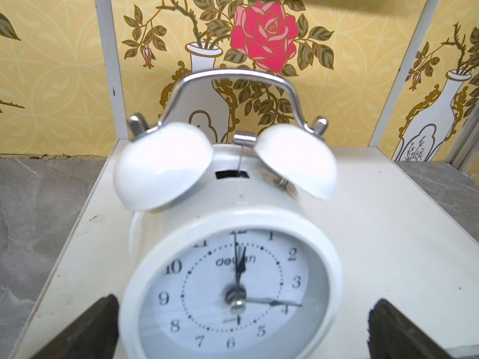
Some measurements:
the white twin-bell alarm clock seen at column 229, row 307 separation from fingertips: 0.5 cm
